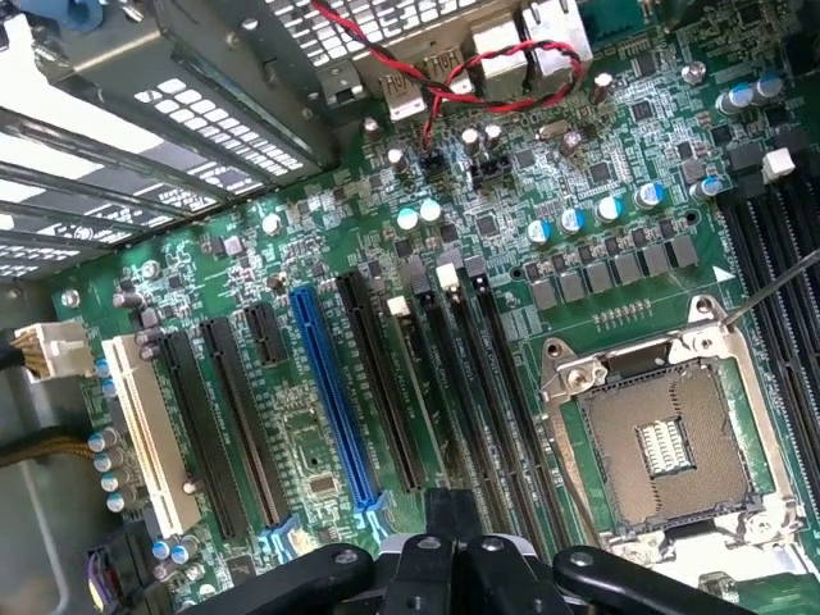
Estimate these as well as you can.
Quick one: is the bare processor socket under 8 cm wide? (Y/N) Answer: Y.
